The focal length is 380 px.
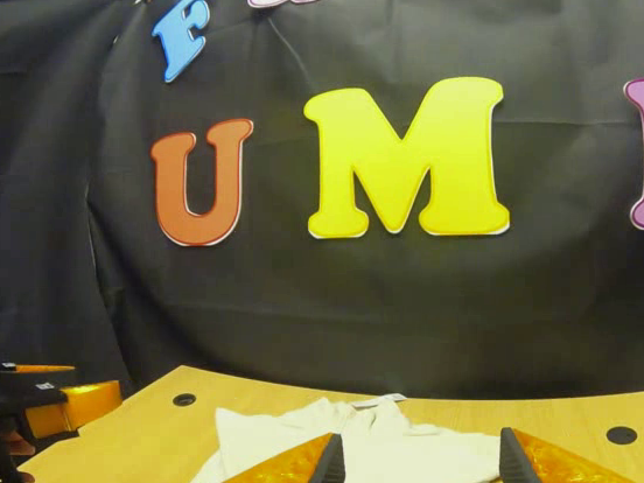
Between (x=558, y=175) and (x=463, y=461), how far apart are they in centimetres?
54.6

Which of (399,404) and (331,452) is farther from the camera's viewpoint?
(399,404)

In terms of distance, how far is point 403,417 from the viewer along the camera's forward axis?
588 millimetres

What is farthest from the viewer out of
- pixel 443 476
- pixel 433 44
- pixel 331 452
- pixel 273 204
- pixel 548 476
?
pixel 273 204

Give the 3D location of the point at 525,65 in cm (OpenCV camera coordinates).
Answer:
(34.1, -37.8, 53.9)

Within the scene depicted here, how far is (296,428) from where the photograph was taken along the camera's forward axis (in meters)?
0.570

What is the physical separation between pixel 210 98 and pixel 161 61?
0.986 ft

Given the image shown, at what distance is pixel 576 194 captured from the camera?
520mm

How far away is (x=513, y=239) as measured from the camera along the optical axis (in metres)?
0.572

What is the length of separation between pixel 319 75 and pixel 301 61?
0.213 feet

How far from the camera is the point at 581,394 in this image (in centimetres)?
53.7

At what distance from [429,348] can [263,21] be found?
912 millimetres

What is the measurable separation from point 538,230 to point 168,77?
1.001m

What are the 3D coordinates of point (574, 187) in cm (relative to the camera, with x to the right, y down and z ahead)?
(41.7, -11.5, 52.1)

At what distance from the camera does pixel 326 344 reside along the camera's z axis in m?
0.748

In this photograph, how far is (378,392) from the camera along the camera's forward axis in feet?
2.343

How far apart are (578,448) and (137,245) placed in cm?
112.9

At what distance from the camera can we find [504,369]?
0.600 meters

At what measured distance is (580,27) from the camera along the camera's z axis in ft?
1.582

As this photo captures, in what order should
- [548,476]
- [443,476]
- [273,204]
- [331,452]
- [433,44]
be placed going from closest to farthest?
1. [548,476]
2. [331,452]
3. [443,476]
4. [433,44]
5. [273,204]

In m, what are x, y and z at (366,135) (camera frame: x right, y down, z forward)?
(0.075, -0.222, 0.666)

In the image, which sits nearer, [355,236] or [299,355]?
[355,236]
